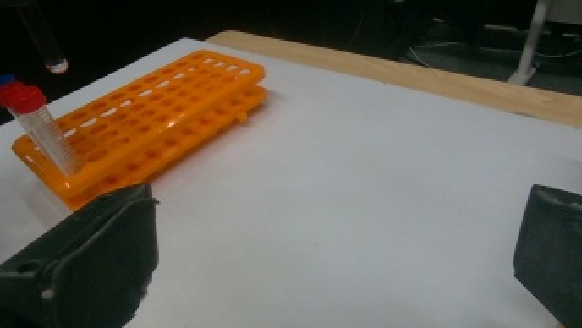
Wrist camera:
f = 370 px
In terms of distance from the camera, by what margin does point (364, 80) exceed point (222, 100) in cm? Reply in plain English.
Looks like 7.7 cm.
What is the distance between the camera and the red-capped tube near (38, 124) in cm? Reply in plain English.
The camera is 27.4 cm from the red-capped tube near (38, 124).
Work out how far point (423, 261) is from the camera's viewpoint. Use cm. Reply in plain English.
Somewhere near 25.3 cm.
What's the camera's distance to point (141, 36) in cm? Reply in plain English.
Approximately 119.5 cm.
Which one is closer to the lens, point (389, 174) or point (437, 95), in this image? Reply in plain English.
Point (389, 174) is closer to the camera.
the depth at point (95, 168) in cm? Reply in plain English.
Approximately 31.1 cm.
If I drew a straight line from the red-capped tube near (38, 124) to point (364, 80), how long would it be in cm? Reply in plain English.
They're about 34.4 cm apart.
